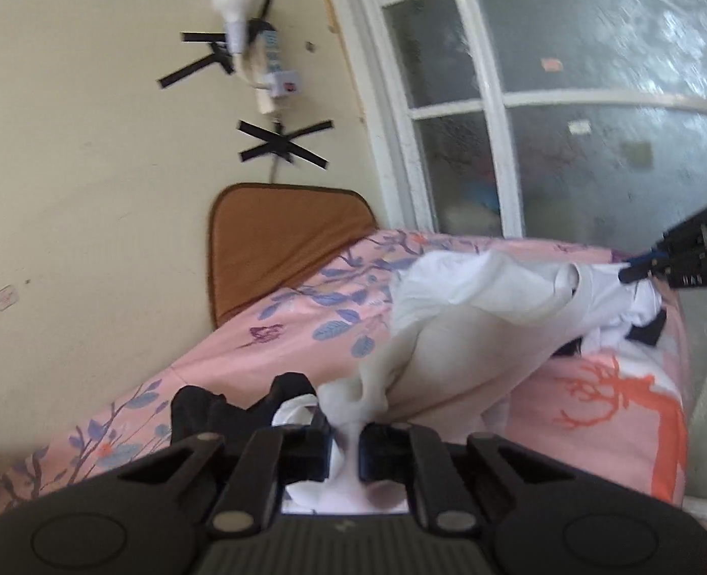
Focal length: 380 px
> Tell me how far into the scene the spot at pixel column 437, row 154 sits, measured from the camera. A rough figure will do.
80 cm
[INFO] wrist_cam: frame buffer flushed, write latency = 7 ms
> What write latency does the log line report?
The log line reports a write latency of 7 ms.
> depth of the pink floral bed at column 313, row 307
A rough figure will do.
51 cm
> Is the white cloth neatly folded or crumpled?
The white cloth is crumpled and partly stretched out.
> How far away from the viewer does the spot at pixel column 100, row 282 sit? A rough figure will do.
44 cm
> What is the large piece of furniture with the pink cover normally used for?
Sleeping or resting
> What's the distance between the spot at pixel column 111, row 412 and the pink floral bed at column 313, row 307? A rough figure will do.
32 cm
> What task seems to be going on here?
Grippers seem to be handling a piece of white cloth, perhaps to straighten or fold it.
